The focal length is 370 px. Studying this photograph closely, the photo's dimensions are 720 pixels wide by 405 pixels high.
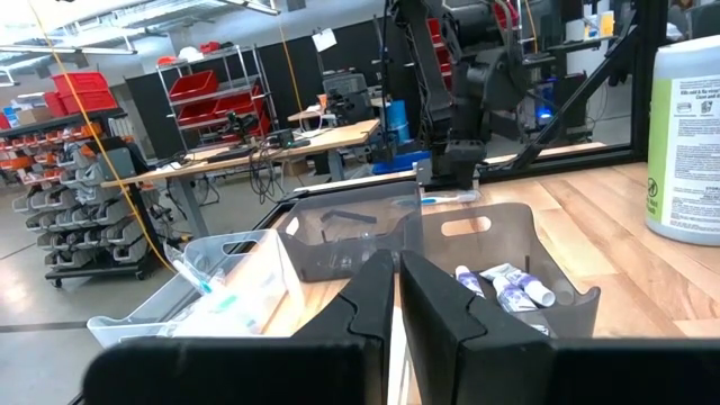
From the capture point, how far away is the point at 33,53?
4.22 m

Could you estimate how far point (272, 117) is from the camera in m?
4.69

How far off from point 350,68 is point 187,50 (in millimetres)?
2203

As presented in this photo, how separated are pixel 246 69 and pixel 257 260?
4814 millimetres

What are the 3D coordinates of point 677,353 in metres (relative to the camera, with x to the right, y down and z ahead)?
(0.030, 0.014, 0.035)

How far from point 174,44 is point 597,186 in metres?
5.55

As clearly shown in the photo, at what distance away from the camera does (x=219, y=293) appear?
0.42 metres

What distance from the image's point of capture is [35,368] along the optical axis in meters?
1.90

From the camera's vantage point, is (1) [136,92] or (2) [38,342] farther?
(1) [136,92]

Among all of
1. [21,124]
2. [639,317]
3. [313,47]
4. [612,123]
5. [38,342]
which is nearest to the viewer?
[639,317]

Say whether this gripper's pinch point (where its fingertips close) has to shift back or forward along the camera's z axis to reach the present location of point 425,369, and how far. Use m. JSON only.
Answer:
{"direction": "back", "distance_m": 0.031}

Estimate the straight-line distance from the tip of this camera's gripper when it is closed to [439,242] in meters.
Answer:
0.34

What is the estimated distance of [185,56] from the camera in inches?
187.22

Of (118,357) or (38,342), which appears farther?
(38,342)

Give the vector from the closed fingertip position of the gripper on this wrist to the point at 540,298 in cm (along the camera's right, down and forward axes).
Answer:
(15.4, 6.7, 22.5)

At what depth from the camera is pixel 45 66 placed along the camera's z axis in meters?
4.28

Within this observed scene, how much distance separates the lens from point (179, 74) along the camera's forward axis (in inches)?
192.43

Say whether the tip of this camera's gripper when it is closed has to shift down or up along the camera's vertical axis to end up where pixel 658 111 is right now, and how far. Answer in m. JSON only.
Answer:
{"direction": "up", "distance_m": 0.124}

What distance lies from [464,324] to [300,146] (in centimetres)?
209.6

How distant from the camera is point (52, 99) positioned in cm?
240.3

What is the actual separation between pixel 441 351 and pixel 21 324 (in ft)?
11.04

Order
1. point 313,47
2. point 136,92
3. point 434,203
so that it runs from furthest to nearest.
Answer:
point 136,92 → point 313,47 → point 434,203

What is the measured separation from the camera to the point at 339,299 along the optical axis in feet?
0.24

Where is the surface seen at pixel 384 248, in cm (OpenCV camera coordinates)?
(2.7, 5.4, 46.5)

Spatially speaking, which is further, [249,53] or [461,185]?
[249,53]

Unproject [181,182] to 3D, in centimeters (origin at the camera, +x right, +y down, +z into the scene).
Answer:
(-133.1, -16.9, 265.9)

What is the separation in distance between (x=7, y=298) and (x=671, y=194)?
160.59 inches
